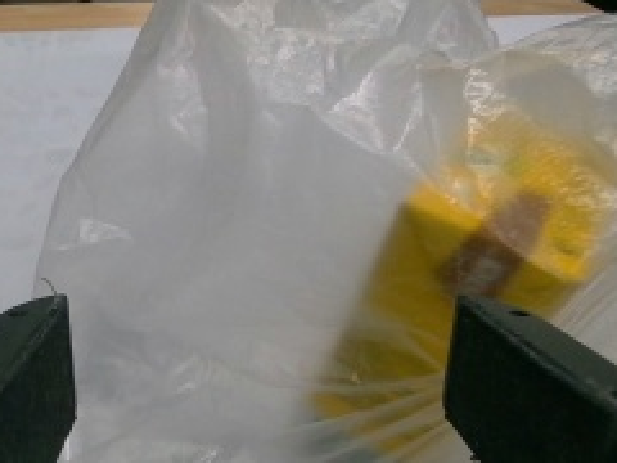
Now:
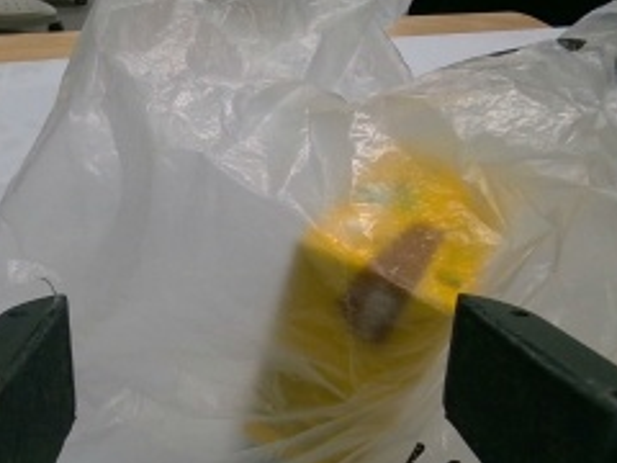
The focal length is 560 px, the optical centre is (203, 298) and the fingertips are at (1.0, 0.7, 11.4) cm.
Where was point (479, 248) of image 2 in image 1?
[607, 213]
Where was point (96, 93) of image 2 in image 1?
[186, 46]
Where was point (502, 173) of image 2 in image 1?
out of view
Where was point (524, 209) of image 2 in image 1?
out of view
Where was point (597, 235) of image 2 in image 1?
out of view
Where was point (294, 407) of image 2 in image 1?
[377, 378]
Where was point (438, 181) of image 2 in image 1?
[562, 143]
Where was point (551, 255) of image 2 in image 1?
out of view
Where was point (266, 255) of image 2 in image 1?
[371, 216]
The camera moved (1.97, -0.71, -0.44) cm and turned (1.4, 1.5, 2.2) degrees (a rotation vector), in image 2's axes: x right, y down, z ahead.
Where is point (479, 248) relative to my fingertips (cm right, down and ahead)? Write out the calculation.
Match in image 1: (607, 213)
Lens distortion: small
Without the rotation = (607, 213) rotated by (-1.4, -1.5, -2.2) degrees = (581, 214)
Disparity in x = 581 - 479 = 102 px
Pixels from centre = 581 - 203 = 378 px
Depth = (focal length * move right - pixels from centre * move ahead) / disparity = (560 * 1.97 - 378 * (-0.44)) / 102 = (1103.2 - (-166.32)) / 102 = 1269.52 / 102 = 12.4 cm
Right of the camera = (x - centre x) * depth / focal length = (479 - 203) * 12.4 / 560 = 6.1 cm
Down from the camera = (y - centre y) * depth / focal length = (248 - 298) * 12.4 / 560 = -1.1 cm
Offset = (right, down, depth) - fingertips = (6.1, -1.1, 12.4) - (1.0, 0.7, 11.4) = (5.1, -1.8, 1.0) cm
Between the fingers? no
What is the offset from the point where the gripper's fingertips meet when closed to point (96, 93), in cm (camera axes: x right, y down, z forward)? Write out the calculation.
Match in image 1: (186, 46)
Lens distortion: small
Without the rotation = (186, 46) rotated by (-1.4, -1.5, -2.2) degrees = (162, 63)
Disparity in x = 162 - 96 = 66 px
Pixels from centre = 162 - 203 = -41 px
Depth = (focal length * move right - pixels from centre * move ahead) / disparity = (560 * 1.97 - (-41) * (-0.44)) / 66 = (1103.2 - 18.04) / 66 = 1085.16 / 66 = 16.4 cm
Right of the camera = (x - centre x) * depth / focal length = (96 - 203) * 16.4 / 560 = -3.1 cm
Down from the camera = (y - centre y) * depth / focal length = (93 - 298) * 16.4 / 560 = -6.0 cm
Offset = (right, down, depth) - fingertips = (-3.1, -6.0, 16.4) - (1.0, 0.7, 11.4) = (-4.1, -6.7, 5.0) cm
Between the fingers? no
